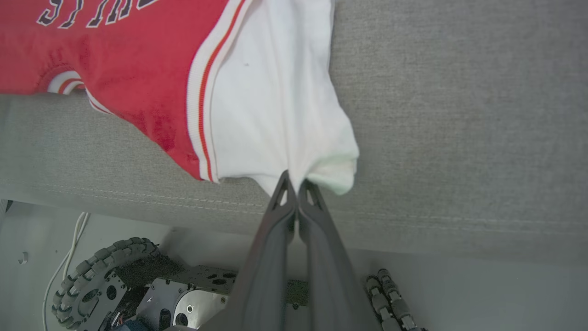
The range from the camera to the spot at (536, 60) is 11.4 centimeters.
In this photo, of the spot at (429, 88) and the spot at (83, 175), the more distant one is the spot at (83, 175).
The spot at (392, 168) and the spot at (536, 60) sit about 9.6 centimeters from each other.
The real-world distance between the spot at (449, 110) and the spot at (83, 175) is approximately 28.8 centimeters.
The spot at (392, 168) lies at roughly 13.9 centimeters from the camera.
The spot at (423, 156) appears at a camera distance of 13.4 centimeters.
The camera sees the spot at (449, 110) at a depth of 12.6 centimeters.
